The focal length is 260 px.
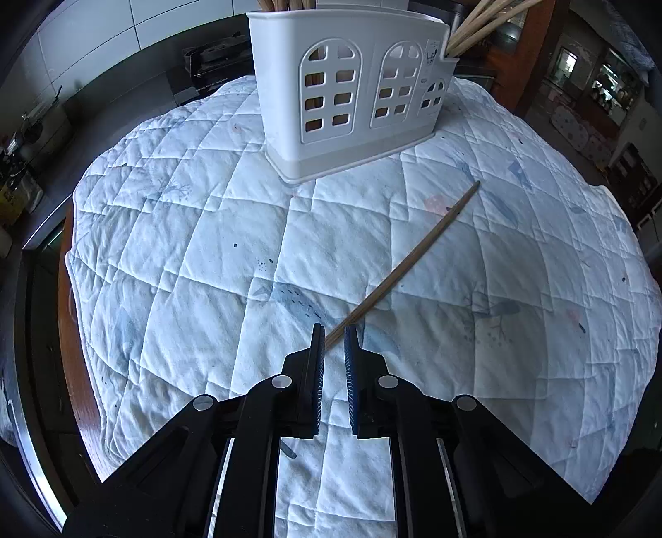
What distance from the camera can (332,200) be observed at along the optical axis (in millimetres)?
200

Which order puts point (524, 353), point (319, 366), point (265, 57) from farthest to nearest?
1. point (524, 353)
2. point (265, 57)
3. point (319, 366)

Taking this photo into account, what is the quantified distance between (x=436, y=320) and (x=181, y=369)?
0.17 metres

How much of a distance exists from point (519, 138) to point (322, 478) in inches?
19.02

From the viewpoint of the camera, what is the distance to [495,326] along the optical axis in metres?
0.15

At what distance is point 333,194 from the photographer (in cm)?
20.3

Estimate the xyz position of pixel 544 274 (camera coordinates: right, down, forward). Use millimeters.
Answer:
(196, 6, 178)

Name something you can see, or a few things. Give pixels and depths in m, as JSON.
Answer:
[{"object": "quilted white cloth", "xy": [206, 270], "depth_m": 0.169}, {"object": "single wooden chopstick", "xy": [408, 258], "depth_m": 0.178}, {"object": "white plastic utensil holder", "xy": [352, 96], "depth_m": 0.156}]

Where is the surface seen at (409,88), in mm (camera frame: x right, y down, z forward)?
(64, -153, 172)

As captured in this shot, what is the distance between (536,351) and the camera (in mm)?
145

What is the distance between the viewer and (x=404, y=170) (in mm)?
222

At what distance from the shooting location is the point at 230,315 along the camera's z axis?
0.15m

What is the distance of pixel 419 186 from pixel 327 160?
8.5 centimetres

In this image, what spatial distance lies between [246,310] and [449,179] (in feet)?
0.70

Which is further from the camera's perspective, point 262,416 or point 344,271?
point 344,271

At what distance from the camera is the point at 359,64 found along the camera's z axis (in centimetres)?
13.2

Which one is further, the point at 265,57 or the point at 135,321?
the point at 135,321

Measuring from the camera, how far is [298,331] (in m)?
0.15
